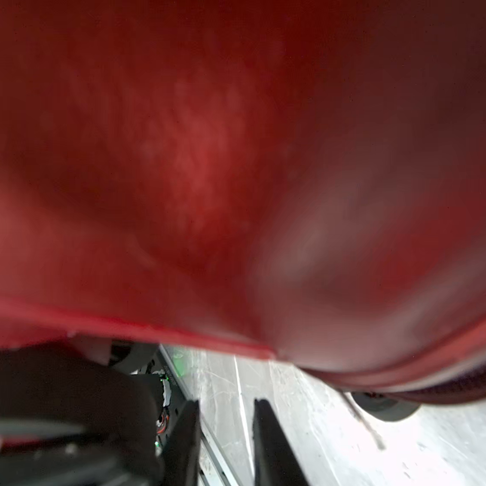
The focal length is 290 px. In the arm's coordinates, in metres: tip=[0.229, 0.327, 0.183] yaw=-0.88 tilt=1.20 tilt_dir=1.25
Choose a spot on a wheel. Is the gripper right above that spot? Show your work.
Wheel: pixel (389, 409)
Spot straight below the gripper: (219, 413)
Offset right in the image ≈ -0.025 m (measured parallel to the ground, though from here the point appears right of the landing spot)
Offset up in the image ≈ -0.004 m
Image right, in the arm's axes = (cos(yaw), sin(yaw)) = (cos(-0.88), sin(-0.88)) = (0.637, -0.771)
Image up, in the arm's axes = (-sin(yaw), cos(yaw)) = (0.771, 0.637)
Move = offset right · image right + offset up · image up = -0.025 · (0.637, -0.771) + (-0.004) · (0.771, 0.637) = (-0.019, 0.017) m
Target = tip + move = (0.229, 0.327) + (-0.019, 0.017) = (0.210, 0.344) m
Length of the move = √((-0.019)² + 0.017²) = 0.025 m
Lined up (within 0.02 m)? 0.025 ≥ 0.02, so no
